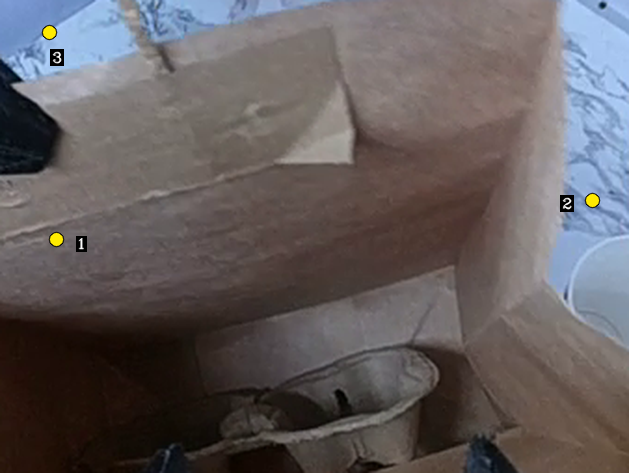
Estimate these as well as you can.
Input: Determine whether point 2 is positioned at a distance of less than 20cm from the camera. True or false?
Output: False
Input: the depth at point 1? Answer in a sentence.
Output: The estimated depth of point 1 from the camera is 19.1cm.
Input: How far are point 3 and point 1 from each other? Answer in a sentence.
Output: In the real scene, point 3 and point 1 are separated by 56.0cm, point to point.
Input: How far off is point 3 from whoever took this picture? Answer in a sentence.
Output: The photo places point 3 at a depth of 65.4cm.
